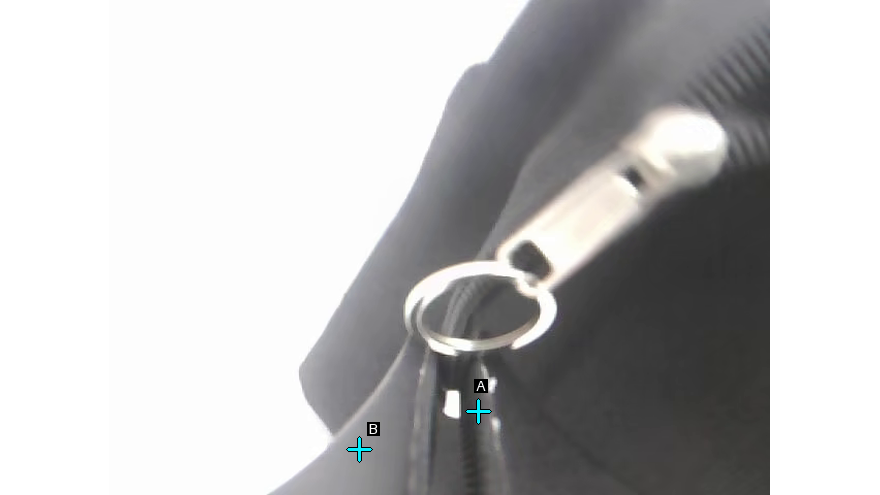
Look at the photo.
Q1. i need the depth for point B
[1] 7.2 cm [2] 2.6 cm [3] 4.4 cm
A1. 1

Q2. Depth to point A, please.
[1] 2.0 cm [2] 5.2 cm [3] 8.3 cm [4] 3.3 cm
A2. 3

